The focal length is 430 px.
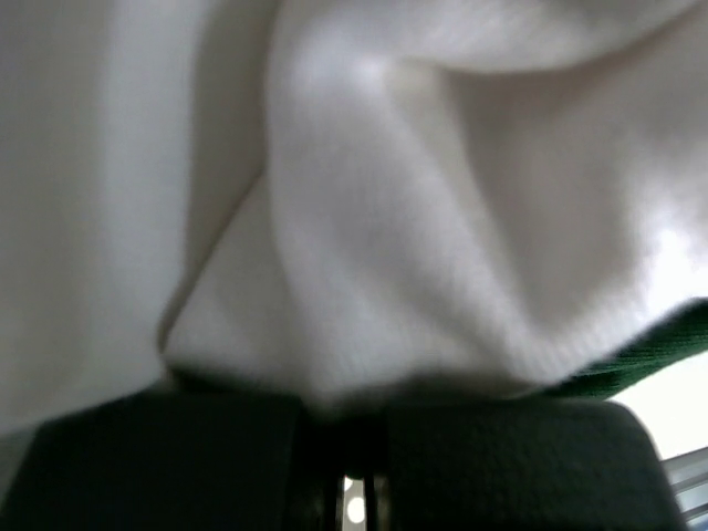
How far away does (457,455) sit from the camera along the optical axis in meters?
0.032

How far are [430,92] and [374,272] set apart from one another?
1.35 inches

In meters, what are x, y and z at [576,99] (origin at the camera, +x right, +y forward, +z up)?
(0.040, 0.079, 0.031)

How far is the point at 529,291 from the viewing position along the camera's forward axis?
0.077m

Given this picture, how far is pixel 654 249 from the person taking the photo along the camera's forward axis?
0.255ft

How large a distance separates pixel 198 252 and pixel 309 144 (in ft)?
0.111

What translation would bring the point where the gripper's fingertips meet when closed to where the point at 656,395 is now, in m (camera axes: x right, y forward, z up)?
(0.198, 0.131, -0.065)

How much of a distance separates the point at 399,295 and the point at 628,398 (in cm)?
26.3

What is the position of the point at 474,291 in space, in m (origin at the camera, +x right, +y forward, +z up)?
(0.020, 0.076, -0.004)

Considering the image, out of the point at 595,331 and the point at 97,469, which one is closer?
the point at 97,469

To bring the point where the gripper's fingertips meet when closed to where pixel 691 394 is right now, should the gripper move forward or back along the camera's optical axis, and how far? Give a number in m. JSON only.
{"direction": "forward", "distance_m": 0.144}

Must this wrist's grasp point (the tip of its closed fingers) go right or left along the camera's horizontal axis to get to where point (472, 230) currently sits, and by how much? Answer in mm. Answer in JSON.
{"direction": "right", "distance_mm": 22}

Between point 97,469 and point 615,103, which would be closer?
point 97,469

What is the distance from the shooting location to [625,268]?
77mm

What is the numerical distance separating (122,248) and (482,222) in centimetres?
7.2

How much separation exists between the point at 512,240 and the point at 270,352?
0.051 m

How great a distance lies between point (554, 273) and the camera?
0.077m

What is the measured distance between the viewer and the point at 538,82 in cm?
8.0

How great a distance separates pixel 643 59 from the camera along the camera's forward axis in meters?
0.078

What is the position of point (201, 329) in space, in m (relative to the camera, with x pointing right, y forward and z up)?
(-0.032, 0.089, -0.012)

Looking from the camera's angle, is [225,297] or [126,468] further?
[225,297]

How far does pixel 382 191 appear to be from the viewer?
0.251 ft

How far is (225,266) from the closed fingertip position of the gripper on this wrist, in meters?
0.070

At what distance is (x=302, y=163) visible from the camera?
0.079m

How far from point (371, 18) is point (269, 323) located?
0.058 meters
